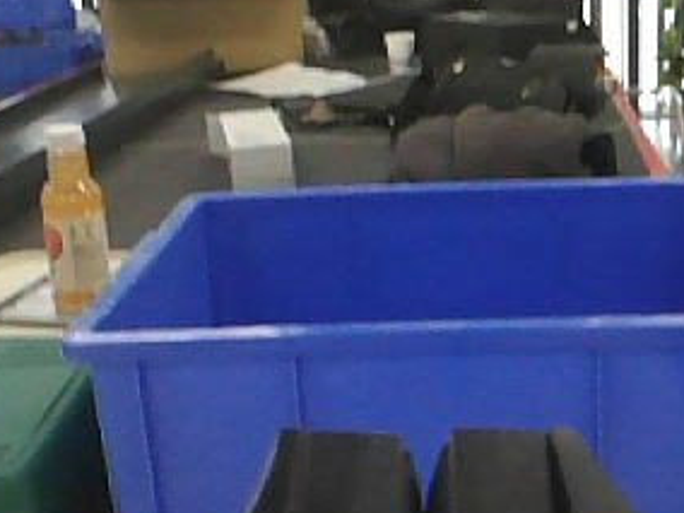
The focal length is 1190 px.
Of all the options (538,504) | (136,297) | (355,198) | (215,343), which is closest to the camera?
(538,504)

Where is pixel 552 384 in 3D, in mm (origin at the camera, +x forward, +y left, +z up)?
(748, -132, -81)

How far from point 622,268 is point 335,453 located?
975mm

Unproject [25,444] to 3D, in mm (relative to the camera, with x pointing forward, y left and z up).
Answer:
(892, 228, -135)

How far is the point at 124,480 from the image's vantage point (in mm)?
809

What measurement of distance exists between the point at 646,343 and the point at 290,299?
1.431 feet

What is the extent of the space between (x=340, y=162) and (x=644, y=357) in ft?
4.496

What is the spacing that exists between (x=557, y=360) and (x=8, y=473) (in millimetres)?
386

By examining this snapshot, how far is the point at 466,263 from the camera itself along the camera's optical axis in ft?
3.505

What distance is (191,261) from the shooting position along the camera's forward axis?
1036mm

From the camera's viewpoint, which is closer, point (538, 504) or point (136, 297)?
point (538, 504)

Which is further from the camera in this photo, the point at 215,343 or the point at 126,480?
the point at 126,480

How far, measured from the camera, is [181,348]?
29.80 inches

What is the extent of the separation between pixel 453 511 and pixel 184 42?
277.0 centimetres

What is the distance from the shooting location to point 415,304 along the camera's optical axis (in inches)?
42.62

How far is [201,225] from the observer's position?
1067 millimetres

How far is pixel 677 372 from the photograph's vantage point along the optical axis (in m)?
0.735

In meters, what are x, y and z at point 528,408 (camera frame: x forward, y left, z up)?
(0.759, -0.119, -0.097)

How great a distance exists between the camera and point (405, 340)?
741 millimetres

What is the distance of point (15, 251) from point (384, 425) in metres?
0.970

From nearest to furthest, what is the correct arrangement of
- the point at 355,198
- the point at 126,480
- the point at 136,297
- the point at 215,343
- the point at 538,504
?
the point at 538,504 < the point at 215,343 < the point at 126,480 < the point at 136,297 < the point at 355,198

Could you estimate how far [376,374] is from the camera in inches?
29.78
